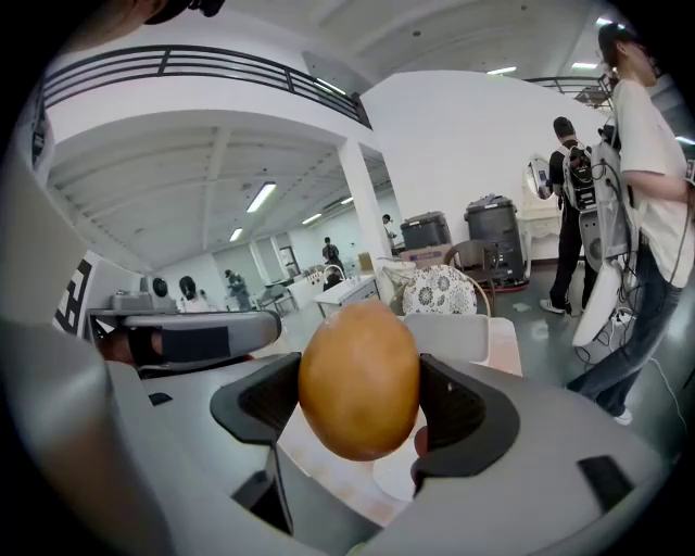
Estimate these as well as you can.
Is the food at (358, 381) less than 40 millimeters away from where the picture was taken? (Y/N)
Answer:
N.
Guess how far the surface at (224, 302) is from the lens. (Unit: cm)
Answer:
~433.2 centimeters.
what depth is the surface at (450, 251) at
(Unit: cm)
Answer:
~154.8 centimeters.
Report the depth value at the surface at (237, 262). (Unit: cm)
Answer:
~463.6 centimeters.
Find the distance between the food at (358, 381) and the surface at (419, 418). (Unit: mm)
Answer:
~357 millimeters.
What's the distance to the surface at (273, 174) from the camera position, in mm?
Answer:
~2318 millimeters.
